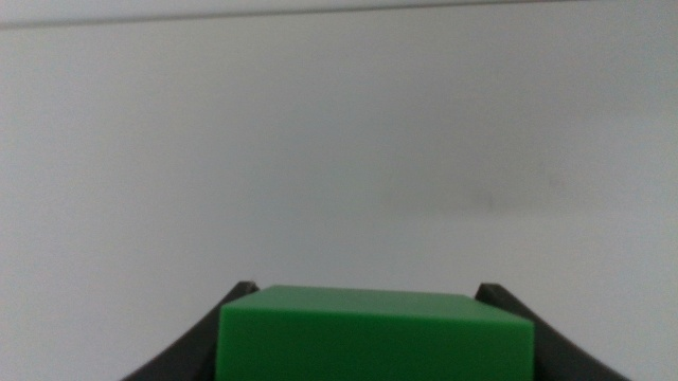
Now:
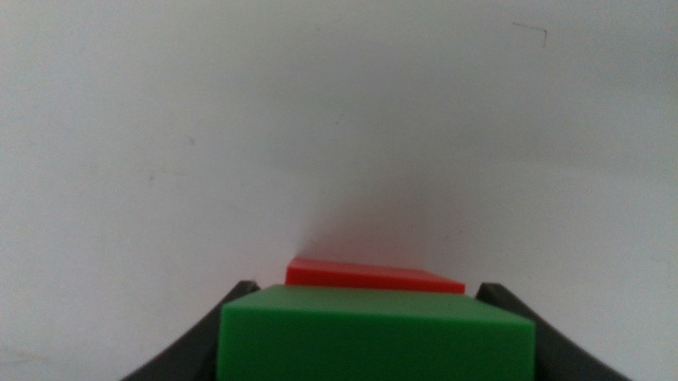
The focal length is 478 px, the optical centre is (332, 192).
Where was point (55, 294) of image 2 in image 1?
out of view
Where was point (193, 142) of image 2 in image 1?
out of view
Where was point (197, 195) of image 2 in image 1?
out of view
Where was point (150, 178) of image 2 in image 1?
out of view
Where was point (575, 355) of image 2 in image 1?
on the gripper
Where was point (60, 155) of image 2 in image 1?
out of view
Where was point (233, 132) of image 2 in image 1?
out of view
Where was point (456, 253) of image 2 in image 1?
out of view
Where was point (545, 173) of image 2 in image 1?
out of view
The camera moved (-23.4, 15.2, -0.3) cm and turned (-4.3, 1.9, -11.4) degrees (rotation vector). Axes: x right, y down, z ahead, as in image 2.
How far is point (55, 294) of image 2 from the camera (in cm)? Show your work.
Match in image 1: out of view, so can't triangulate
Estimated depth ≈ 16.8 cm
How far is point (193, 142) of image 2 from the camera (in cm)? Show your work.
Match in image 1: out of view, so can't triangulate
Estimated depth ≈ 17.8 cm
